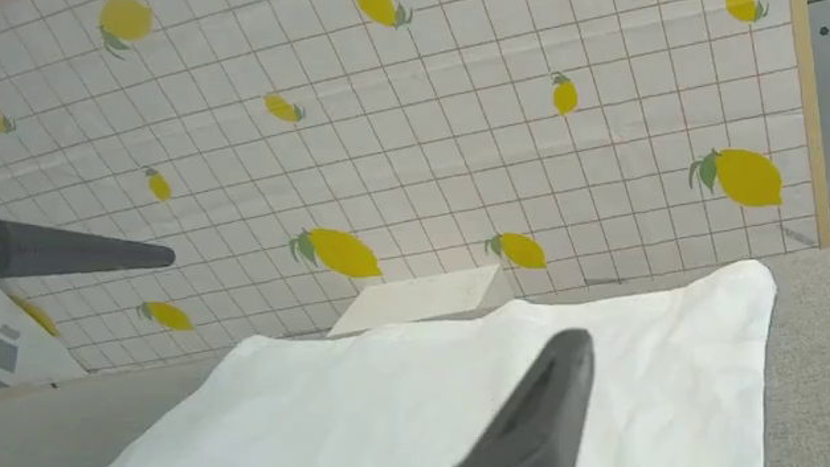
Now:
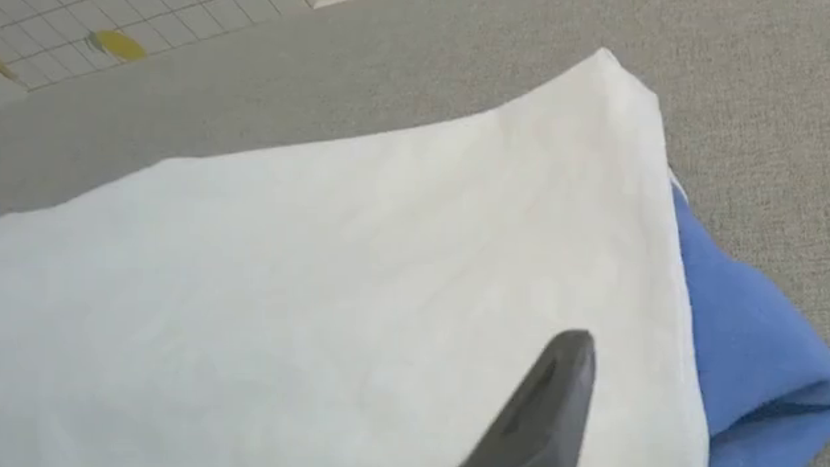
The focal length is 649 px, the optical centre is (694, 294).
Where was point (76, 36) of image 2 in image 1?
[129, 304]
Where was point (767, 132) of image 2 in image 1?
out of view
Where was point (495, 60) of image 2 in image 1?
hidden
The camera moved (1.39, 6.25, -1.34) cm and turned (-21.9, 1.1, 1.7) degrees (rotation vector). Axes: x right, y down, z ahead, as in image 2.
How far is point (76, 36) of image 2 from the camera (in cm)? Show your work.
Same point in image 1: (129, 304)
Lens distortion: too large to triangulate
Estimated depth ≈ 92.1 cm
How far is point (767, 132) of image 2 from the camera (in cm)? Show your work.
Same point in image 1: out of view, so can't triangulate
Estimated depth ≈ 22.6 cm
